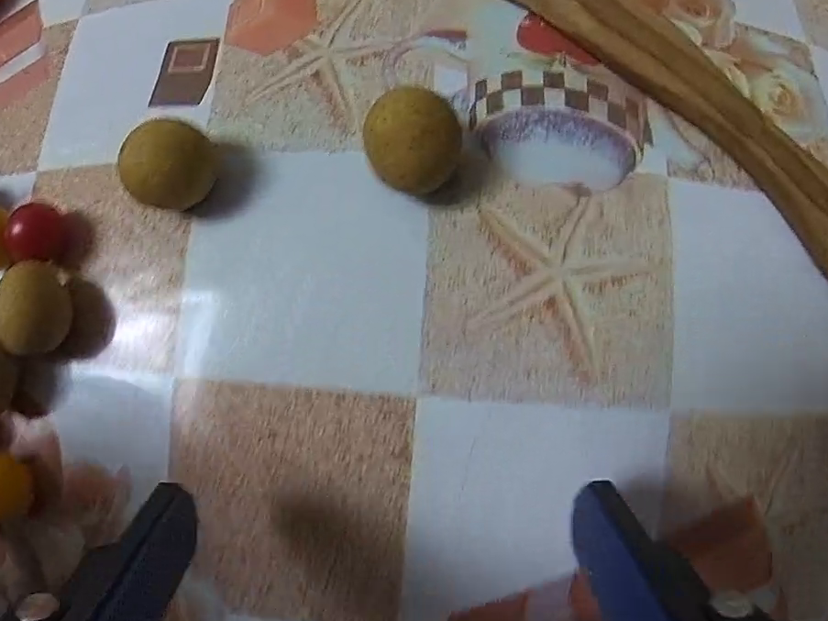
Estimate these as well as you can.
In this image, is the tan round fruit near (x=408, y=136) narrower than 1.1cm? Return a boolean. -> false
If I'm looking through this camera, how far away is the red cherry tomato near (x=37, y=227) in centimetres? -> 14.1cm
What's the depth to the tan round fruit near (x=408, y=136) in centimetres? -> 12.5cm
